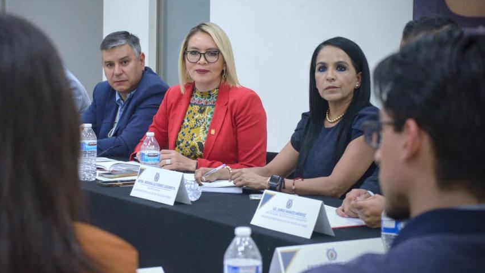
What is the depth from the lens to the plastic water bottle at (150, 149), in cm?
318.9
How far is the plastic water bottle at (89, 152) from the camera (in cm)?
317.8
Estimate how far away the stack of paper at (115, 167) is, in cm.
315.3
